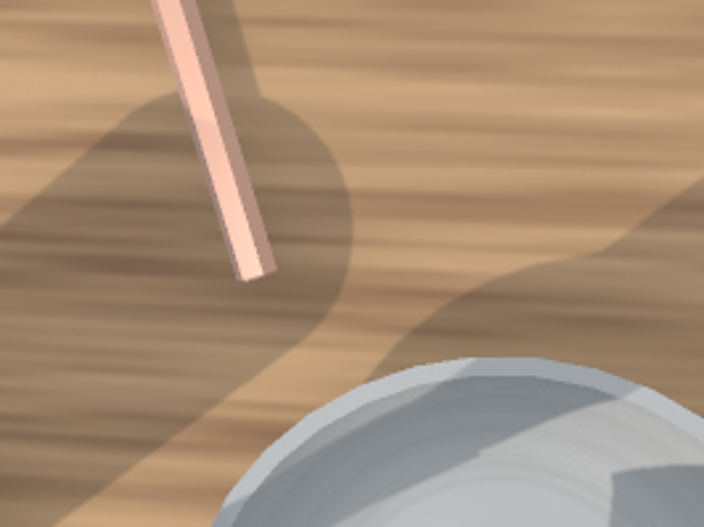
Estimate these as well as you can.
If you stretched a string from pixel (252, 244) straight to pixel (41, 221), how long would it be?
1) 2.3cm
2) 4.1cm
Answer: 2
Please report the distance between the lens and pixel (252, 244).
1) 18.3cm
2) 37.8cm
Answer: 1
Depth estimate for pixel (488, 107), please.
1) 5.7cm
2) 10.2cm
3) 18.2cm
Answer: 3
